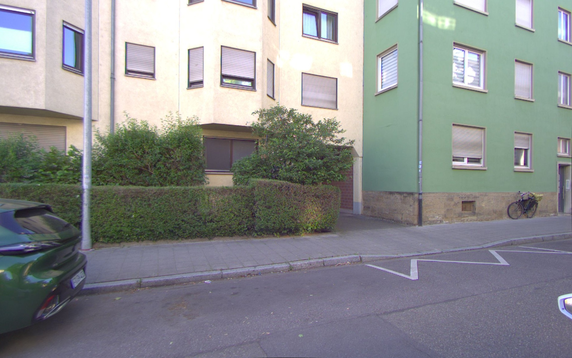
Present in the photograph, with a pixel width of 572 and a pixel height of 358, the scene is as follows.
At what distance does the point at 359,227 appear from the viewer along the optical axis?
366 inches

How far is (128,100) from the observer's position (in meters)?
9.42

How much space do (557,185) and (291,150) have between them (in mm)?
14656

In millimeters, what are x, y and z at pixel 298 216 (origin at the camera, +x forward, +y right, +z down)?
(8019, 288, 920)

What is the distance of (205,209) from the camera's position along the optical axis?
7.23 metres

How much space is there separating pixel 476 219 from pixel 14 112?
51.6ft

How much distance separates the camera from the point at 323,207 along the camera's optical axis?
331 inches

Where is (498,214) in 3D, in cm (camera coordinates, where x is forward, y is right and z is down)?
(1222, 878, 131)

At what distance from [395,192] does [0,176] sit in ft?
37.5

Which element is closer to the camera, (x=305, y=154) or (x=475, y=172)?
(x=305, y=154)

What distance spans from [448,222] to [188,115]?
9.75 metres

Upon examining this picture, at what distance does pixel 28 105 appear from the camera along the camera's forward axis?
25.0 ft

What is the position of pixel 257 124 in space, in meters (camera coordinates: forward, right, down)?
(10.04, -1.05, -1.85)

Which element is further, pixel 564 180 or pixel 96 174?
pixel 564 180

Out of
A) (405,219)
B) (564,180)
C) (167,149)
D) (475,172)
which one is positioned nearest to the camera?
(167,149)

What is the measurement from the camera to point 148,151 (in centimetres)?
771

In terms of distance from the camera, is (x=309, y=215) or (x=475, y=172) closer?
(x=309, y=215)

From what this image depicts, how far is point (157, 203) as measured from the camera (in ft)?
22.5

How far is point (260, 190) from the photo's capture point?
300 inches

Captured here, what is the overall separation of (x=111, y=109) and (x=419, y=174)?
10.4 meters

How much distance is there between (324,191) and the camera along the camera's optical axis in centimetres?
832

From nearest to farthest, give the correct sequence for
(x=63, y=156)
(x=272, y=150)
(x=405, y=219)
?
(x=63, y=156) → (x=272, y=150) → (x=405, y=219)

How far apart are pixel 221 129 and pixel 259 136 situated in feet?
5.88
